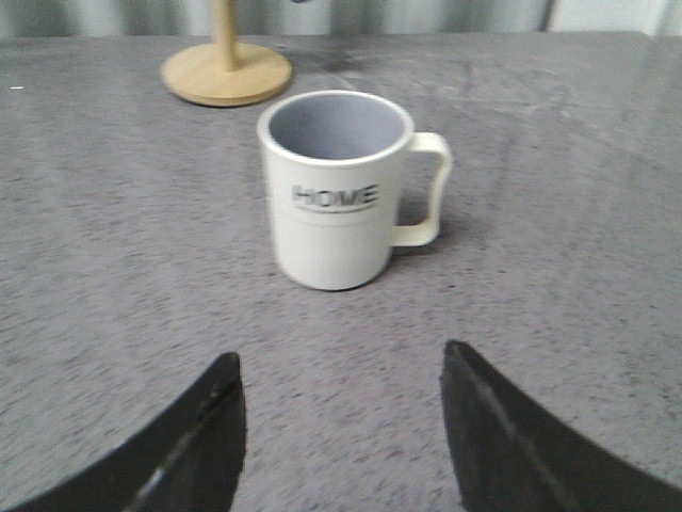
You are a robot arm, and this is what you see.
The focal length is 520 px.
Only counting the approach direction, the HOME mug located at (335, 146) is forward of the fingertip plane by 22.7 cm.
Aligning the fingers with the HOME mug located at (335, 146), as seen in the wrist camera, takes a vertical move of 1.4 cm up.
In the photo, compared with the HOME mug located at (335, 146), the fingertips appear lower.
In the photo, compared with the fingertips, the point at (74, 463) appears lower.
